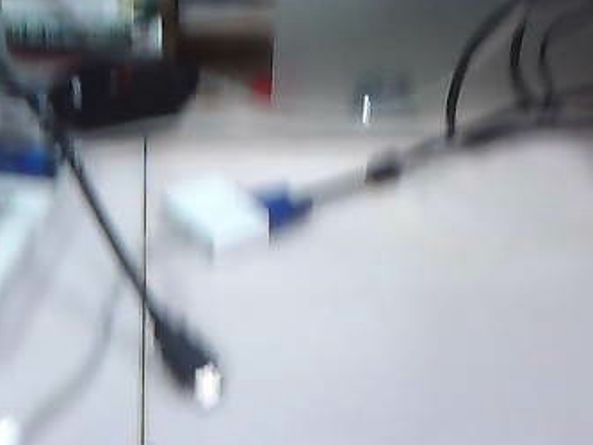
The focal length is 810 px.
Tell me the distance between the camera and the surface at (22, 221).
Around 16.6 inches.
Tell me the distance from the viewpoint to the surface at (11, 136).
Around 20.3 inches.
Compute the norm of the vector from the surface at (426, 383) to the surface at (453, 171).
Around 8.3 inches.
